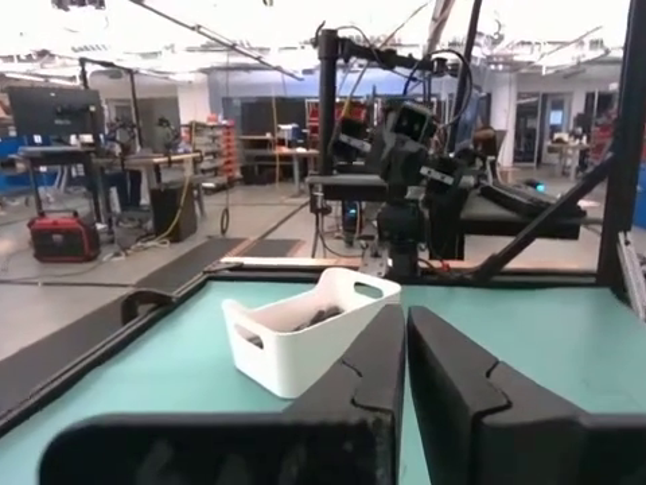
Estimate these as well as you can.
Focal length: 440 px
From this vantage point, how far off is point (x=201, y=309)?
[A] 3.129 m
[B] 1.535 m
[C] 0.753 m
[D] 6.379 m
[C]

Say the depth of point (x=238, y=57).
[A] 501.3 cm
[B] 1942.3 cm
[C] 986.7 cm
[A]

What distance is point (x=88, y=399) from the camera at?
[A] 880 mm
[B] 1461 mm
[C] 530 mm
[C]

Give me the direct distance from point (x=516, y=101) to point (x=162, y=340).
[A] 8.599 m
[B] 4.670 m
[B]

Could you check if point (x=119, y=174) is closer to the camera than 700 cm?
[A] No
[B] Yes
[B]

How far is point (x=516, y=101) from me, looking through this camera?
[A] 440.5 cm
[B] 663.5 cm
[A]

